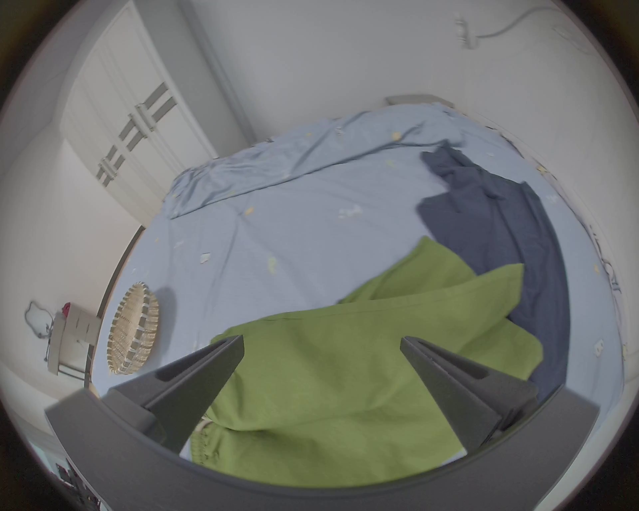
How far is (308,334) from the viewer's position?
0.754 ft

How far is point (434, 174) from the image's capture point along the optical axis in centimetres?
37.0

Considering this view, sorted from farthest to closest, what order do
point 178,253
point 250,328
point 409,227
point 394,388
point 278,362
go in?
point 178,253 → point 409,227 → point 250,328 → point 278,362 → point 394,388

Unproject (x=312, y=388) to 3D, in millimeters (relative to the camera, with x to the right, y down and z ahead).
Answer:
(-7, 155, 171)

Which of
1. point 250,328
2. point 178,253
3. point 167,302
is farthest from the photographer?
point 178,253

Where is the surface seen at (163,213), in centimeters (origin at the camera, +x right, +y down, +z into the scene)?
(-96.9, -26.6, 83.0)

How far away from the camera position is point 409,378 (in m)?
0.150

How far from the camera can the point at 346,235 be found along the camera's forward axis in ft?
1.109

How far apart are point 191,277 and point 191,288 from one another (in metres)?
0.040

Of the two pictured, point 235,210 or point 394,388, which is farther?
point 235,210

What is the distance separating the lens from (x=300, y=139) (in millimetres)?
570

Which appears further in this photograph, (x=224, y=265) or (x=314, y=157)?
(x=314, y=157)

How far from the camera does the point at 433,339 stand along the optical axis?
0.164 meters

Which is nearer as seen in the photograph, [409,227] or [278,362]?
[278,362]

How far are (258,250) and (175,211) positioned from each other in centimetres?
65.8

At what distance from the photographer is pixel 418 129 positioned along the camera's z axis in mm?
440

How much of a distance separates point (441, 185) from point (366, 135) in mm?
294

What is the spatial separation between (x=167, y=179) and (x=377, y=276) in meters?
1.682

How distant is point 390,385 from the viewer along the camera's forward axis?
15.3 cm

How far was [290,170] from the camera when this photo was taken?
1.694ft

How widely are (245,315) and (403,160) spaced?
1.828ft

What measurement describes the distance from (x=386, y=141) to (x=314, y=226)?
39.3 cm

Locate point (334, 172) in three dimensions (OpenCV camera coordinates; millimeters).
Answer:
(45, -244, 477)
